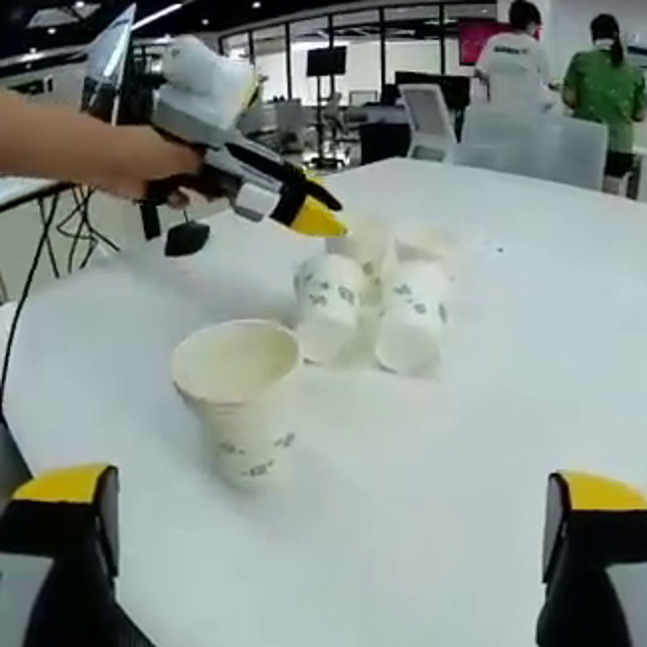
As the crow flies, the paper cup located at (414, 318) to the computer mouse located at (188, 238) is forty-two centimetres.
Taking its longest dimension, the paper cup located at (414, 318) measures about ten centimetres.
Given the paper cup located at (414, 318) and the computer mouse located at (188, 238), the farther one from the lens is the computer mouse.
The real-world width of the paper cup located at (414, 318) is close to five centimetres.
